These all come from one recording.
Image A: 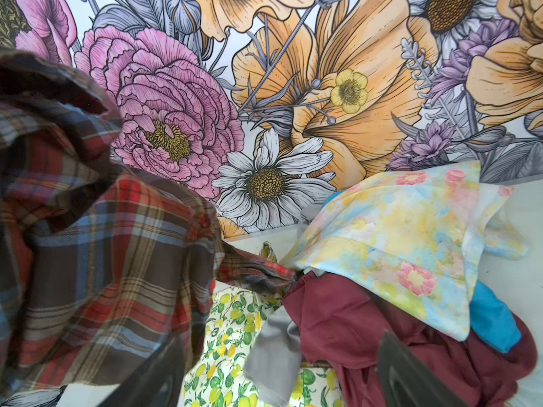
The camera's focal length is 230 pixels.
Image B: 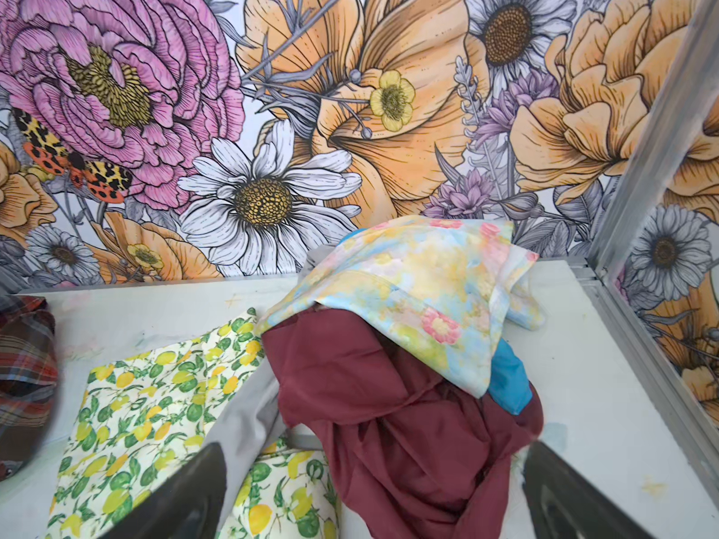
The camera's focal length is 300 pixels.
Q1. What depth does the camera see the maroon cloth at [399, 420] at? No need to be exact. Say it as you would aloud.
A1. two hundred sixty-seven millimetres

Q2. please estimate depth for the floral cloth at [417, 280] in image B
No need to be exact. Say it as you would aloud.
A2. three hundred thirty millimetres

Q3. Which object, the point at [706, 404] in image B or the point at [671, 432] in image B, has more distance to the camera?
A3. the point at [706, 404] in image B

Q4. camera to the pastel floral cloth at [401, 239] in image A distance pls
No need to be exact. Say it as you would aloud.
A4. three hundred one millimetres

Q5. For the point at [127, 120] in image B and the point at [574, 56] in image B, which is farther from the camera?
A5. the point at [127, 120] in image B

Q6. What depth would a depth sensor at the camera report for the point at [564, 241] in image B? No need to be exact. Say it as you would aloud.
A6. five hundred eight millimetres

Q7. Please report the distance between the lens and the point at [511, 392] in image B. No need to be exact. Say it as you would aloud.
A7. two hundred ninety-four millimetres

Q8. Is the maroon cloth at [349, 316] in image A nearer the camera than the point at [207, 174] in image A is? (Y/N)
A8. Y

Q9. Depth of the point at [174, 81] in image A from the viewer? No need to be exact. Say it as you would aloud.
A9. four hundred twenty millimetres

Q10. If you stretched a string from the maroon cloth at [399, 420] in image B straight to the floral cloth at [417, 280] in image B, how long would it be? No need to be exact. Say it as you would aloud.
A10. one hundred thirty-six millimetres

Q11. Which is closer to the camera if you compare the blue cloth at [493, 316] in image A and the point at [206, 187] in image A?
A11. the blue cloth at [493, 316] in image A

